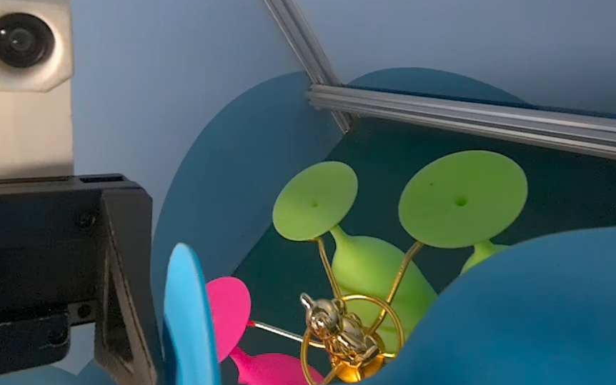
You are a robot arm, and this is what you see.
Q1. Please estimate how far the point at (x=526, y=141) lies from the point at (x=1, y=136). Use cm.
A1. 64.9 cm

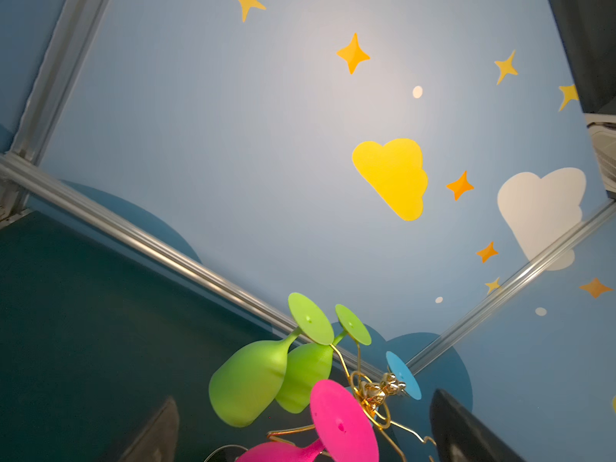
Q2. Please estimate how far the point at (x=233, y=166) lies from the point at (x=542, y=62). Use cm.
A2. 68.0 cm

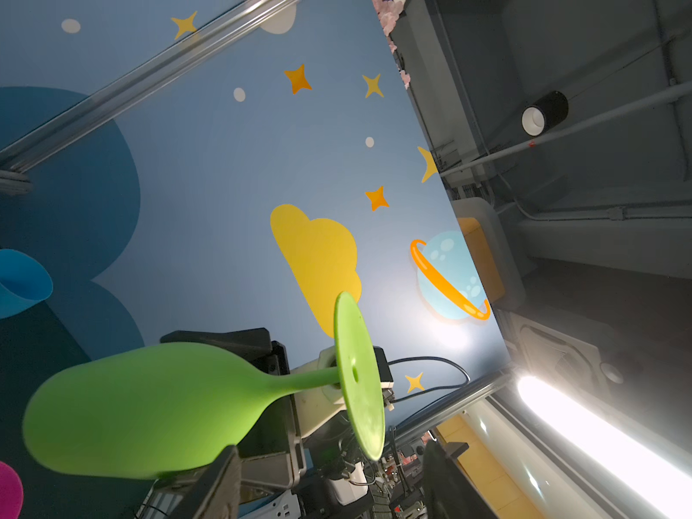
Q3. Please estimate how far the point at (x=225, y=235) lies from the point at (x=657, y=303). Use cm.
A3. 310.6 cm

